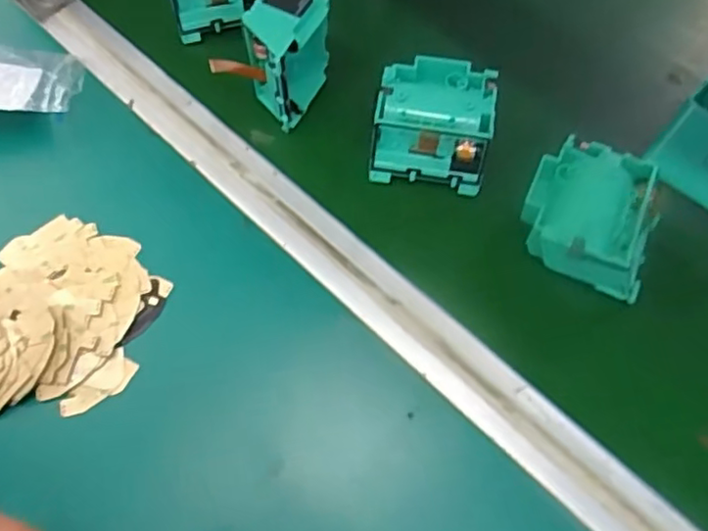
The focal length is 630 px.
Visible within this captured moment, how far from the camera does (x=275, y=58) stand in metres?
0.377

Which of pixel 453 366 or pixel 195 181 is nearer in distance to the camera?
pixel 453 366

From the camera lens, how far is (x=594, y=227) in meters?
0.363

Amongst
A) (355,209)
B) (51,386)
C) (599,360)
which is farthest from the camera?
(355,209)

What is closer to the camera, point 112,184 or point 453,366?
point 453,366

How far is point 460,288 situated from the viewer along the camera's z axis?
42.2 centimetres

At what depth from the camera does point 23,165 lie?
0.434m

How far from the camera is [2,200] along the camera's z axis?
1.425 ft

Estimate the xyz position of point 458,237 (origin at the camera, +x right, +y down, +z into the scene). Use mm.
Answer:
(68, -20, 421)

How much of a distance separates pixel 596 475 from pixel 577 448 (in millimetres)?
16

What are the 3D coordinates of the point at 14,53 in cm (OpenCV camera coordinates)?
(-24.7, -15.4, 44.0)

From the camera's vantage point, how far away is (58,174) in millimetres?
435

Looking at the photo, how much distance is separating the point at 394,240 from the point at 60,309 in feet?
0.699

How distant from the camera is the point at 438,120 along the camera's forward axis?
1.316ft

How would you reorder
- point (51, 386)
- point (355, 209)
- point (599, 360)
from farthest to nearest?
point (355, 209), point (599, 360), point (51, 386)

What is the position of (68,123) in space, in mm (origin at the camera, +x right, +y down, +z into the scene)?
(-201, -100, 428)

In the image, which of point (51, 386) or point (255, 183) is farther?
point (255, 183)

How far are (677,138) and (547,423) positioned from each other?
0.190 meters

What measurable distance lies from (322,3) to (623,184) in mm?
218

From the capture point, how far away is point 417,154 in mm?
407

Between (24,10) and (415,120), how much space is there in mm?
325

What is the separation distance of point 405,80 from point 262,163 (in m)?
0.109

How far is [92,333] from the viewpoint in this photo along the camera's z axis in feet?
1.169
